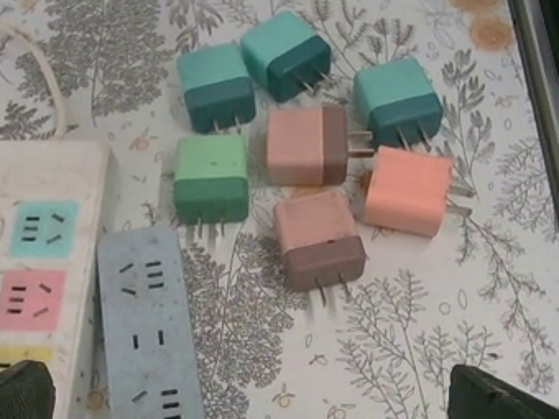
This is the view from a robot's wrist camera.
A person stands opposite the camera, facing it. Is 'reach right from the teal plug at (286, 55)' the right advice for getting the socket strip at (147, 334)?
Yes
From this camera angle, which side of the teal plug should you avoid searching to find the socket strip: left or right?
Right
